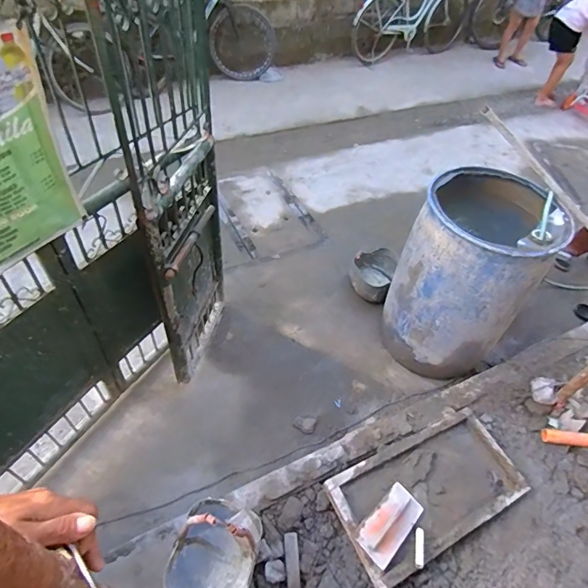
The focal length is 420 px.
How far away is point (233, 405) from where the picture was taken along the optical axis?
6.089 ft

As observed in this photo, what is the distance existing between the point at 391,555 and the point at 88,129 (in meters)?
1.619

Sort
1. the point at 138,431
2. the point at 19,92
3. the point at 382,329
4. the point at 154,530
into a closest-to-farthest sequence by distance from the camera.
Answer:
the point at 19,92
the point at 154,530
the point at 138,431
the point at 382,329

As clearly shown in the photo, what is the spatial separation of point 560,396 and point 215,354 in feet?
4.996

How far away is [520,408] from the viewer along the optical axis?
184.2 centimetres

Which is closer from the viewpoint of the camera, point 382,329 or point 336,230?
point 382,329

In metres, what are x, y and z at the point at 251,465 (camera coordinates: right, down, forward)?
(-0.173, 0.697, 1.690)

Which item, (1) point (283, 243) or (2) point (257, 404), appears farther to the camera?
(1) point (283, 243)

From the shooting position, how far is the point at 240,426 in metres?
1.807

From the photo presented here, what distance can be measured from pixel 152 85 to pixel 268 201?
1.556m

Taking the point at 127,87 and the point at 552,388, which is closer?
the point at 127,87

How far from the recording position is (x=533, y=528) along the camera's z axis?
154.8cm

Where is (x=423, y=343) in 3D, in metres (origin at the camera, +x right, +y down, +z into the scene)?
(0.573, 0.218, 1.849)

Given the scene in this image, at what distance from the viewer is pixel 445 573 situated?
1416 mm

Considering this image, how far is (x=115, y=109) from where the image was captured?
1034mm

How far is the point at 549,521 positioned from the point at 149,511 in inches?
58.54

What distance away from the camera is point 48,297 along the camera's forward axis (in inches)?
49.22

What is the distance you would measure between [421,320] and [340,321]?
0.448 m

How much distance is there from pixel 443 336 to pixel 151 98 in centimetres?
138.3

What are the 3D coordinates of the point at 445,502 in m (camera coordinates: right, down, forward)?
(0.565, 0.779, 1.558)

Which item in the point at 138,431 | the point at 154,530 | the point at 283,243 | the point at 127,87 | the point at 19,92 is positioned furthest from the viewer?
the point at 283,243

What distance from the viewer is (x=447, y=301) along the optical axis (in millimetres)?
1641

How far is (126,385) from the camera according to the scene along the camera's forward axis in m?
1.771
